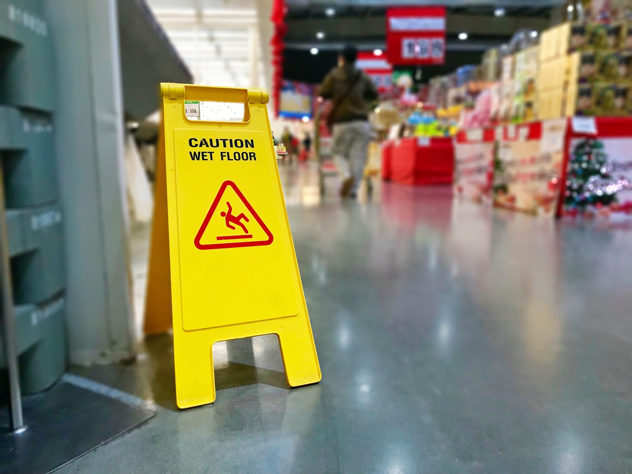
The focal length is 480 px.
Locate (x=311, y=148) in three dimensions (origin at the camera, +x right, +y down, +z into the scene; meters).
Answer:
(-0.14, -2.48, 13.56)

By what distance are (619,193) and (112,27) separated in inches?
162

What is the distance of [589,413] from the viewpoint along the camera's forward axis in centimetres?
116

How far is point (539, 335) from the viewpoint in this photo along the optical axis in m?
1.62

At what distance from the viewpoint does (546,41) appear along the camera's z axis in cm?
423

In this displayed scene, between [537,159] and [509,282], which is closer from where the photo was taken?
[509,282]

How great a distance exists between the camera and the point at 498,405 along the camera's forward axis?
3.92 ft

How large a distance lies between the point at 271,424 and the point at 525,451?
689mm

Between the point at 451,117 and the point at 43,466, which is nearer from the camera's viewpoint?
the point at 43,466

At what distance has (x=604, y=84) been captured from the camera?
3.91 metres

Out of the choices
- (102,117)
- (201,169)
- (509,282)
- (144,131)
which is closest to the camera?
(201,169)

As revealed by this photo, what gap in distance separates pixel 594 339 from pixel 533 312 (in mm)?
272

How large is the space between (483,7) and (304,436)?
1460cm

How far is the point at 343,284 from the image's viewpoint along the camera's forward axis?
2.22 metres

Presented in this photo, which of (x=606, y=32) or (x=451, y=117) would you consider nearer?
(x=606, y=32)

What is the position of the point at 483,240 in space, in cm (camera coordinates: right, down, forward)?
(109, 2, 314)

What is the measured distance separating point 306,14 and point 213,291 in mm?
15412

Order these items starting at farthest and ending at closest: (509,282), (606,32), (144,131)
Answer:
(144,131) → (606,32) → (509,282)

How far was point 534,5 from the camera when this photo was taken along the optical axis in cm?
1258

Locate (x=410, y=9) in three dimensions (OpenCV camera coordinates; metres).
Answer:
(1.61, -3.89, 8.23)

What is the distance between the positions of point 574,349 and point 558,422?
0.47 metres

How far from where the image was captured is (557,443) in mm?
1036

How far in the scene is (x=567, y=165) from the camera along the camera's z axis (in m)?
3.91
